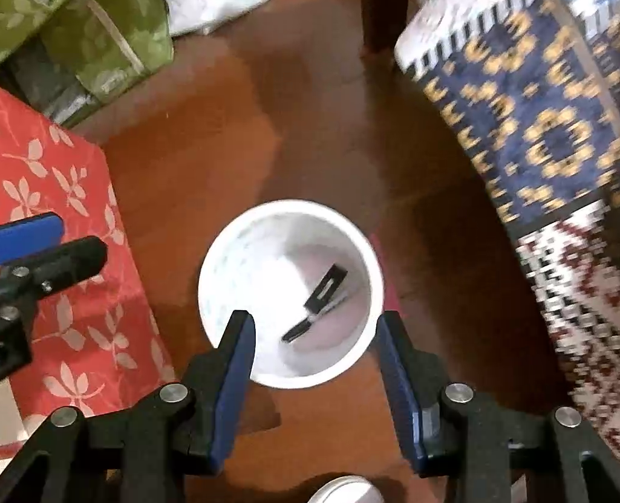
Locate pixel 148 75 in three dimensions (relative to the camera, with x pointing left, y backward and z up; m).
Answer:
(0.331, -0.649, 0.354)

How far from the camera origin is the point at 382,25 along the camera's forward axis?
50.6 cm

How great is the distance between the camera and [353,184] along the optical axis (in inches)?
22.36

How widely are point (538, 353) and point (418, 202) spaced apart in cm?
31.1

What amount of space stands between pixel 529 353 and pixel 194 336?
0.531 meters

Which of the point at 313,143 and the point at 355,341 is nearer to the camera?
the point at 355,341

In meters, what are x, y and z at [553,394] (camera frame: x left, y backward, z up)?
(-0.388, -0.474, -0.235)

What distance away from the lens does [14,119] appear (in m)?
0.382

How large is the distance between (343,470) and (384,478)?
66mm

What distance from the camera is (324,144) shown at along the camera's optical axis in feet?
1.915

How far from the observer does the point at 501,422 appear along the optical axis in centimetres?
6.5

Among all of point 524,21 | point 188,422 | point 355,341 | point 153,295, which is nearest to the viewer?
point 188,422

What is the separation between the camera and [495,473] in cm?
5.3

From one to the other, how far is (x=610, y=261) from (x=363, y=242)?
0.734 feet

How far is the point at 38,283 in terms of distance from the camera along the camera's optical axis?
112 mm

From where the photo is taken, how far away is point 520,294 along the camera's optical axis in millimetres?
507

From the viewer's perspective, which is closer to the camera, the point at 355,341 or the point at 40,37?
the point at 355,341

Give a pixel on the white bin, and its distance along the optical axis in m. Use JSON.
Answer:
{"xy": [225, 254], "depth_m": 0.391}
